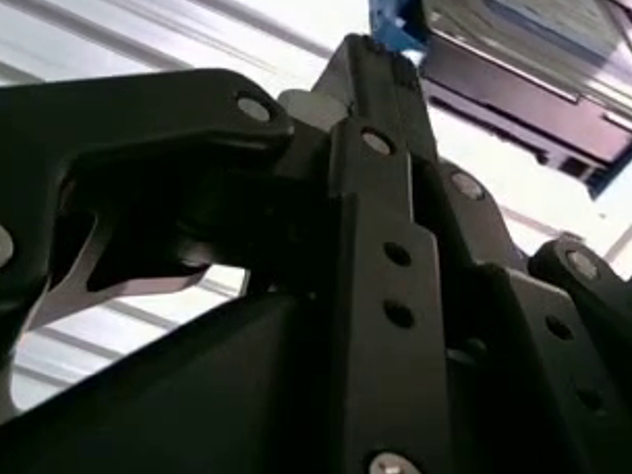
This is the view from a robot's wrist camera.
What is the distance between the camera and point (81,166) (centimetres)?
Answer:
Point (81,166) lies at roughly 9.0 centimetres from the camera.
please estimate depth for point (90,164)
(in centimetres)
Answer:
The camera sees point (90,164) at a depth of 9.1 centimetres.
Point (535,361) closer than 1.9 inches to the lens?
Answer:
no
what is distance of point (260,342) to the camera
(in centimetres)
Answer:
The distance between the lens and point (260,342) is 8.5 centimetres.
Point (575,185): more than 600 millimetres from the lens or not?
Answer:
no
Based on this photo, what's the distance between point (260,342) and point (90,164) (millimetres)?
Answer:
The distance of point (260,342) from point (90,164) is about 28 millimetres.
